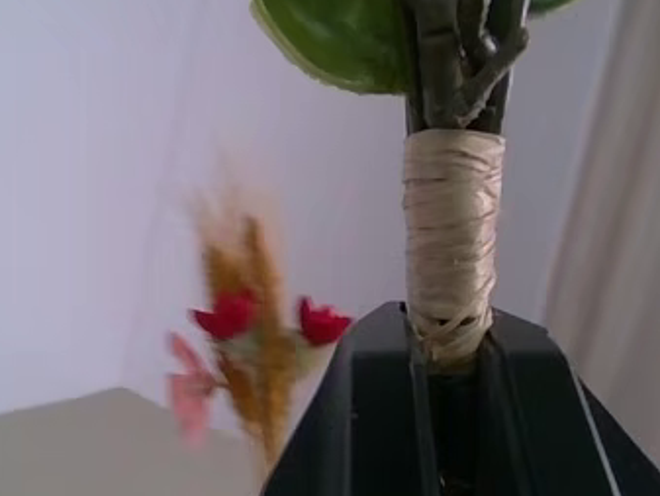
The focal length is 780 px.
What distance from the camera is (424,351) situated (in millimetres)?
85

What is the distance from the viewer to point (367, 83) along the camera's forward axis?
0.091 meters

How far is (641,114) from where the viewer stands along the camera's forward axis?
1285 millimetres

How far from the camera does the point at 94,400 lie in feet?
2.938

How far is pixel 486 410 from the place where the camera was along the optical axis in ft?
0.252

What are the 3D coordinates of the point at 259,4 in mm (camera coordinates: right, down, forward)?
(-8, -29, 95)

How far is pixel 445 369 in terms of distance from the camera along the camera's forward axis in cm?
8.5

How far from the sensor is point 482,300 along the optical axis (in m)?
0.085

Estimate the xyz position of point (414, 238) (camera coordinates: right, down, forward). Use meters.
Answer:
(0.010, -0.001, 0.087)

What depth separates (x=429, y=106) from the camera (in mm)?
87

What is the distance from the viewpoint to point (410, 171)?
8.8cm

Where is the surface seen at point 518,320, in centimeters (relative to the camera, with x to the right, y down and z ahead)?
(2.1, 0.8, 8.6)
